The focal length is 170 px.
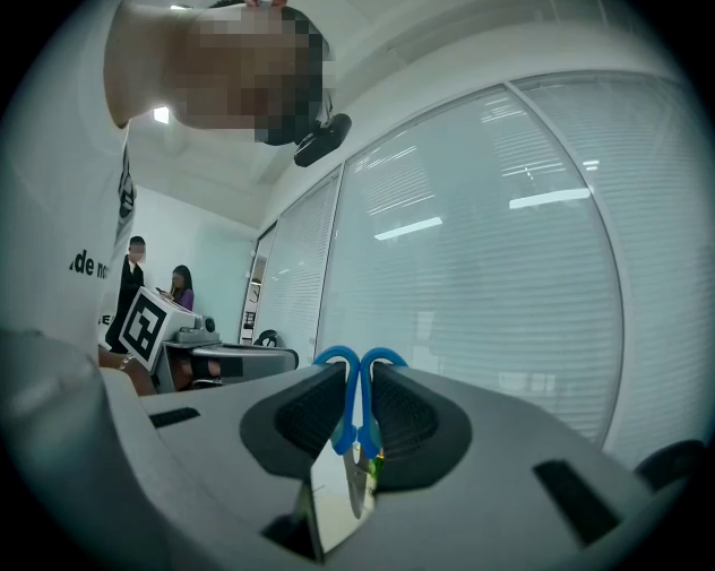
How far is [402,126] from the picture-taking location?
70.4cm

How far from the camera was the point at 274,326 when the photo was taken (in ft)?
3.749

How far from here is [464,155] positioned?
0.470 meters

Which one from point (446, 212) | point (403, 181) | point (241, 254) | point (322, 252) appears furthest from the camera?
point (241, 254)

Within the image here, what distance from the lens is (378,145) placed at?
81.6cm

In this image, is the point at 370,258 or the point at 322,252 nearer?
the point at 370,258

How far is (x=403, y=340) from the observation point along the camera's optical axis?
0.524 metres

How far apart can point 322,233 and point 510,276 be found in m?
0.891

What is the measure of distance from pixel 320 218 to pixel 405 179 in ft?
1.885

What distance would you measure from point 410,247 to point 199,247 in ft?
8.065

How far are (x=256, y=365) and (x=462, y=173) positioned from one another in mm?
728

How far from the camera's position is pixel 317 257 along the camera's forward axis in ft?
3.076

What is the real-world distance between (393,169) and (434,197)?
1.001ft

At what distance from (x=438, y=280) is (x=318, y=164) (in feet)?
4.645

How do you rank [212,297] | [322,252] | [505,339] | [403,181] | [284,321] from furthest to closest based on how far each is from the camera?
1. [212,297]
2. [284,321]
3. [322,252]
4. [403,181]
5. [505,339]

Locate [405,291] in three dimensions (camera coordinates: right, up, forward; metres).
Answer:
(0.158, -0.019, 0.555)

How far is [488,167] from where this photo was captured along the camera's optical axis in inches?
16.12

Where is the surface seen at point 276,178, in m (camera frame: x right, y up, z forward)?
(-1.263, 1.674, 2.271)

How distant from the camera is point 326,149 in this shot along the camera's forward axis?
19.9 cm

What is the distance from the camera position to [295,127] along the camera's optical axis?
19.4 cm

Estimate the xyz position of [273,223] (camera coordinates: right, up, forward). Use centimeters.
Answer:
(-94.7, 69.7, 175.2)

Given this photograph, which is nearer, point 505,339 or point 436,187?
point 505,339

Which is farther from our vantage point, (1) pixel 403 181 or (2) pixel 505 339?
(1) pixel 403 181
